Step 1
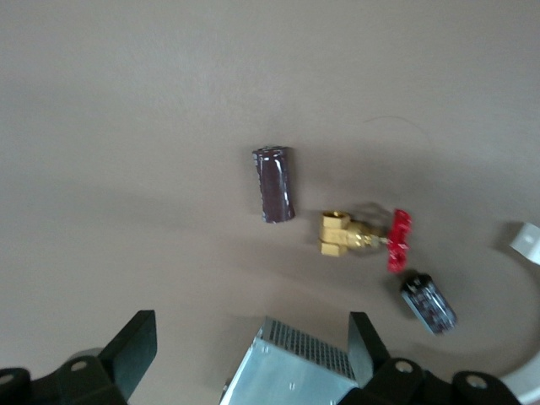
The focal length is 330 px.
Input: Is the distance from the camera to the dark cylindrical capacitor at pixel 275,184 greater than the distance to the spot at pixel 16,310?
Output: no
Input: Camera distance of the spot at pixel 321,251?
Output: approximately 282 millimetres
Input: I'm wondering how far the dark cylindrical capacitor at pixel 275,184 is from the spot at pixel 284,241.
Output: approximately 63 millimetres
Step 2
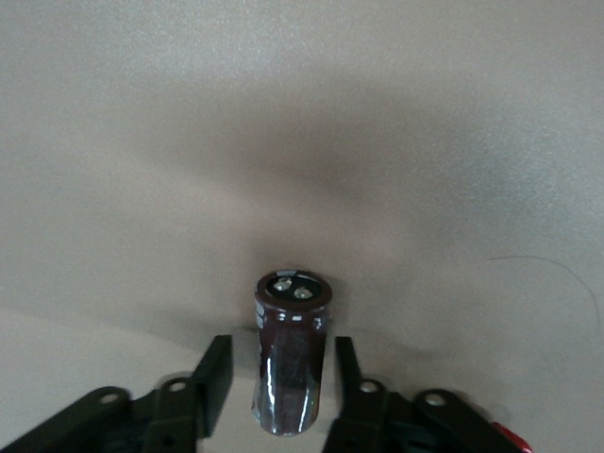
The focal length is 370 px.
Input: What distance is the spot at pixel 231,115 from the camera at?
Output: approximately 131 millimetres
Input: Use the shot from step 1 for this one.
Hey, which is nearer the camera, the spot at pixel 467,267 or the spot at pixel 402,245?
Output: the spot at pixel 402,245
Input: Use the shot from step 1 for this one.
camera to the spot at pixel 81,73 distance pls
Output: approximately 285 millimetres
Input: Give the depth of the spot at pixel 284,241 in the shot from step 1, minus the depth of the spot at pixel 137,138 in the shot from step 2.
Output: 172 millimetres
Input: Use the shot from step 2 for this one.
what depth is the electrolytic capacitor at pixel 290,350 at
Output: approximately 135 millimetres
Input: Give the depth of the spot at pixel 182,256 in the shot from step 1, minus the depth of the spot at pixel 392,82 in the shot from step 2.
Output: 192 millimetres
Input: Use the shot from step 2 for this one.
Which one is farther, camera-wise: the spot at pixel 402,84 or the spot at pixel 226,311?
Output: the spot at pixel 226,311
